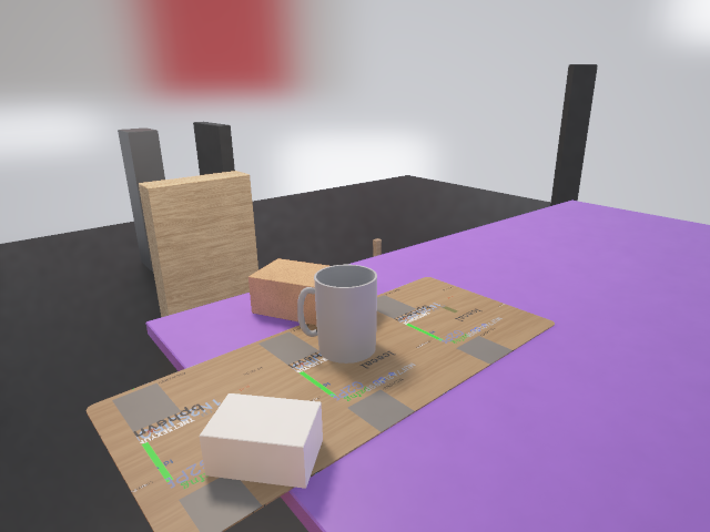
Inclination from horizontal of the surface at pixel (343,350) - 88 deg
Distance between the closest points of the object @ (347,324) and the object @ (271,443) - 16.8 cm
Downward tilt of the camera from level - 21 deg
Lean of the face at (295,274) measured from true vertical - 90 deg
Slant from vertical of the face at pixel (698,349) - 90 deg
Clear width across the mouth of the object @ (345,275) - 8.9 cm
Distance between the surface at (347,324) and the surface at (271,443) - 24.7 cm
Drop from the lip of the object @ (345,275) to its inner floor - 11.7 cm
